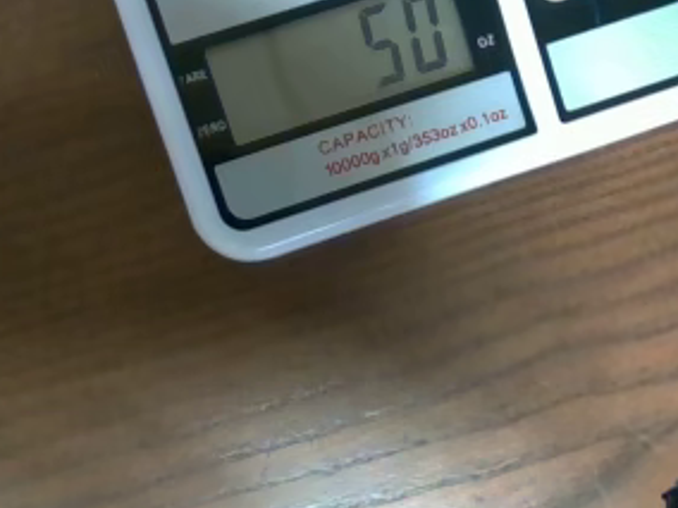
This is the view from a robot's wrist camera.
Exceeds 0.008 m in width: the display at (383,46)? yes
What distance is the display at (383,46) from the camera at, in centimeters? 15.4
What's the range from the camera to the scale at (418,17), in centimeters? 15.5
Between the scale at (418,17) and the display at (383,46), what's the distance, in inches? 0.4
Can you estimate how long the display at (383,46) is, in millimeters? 50
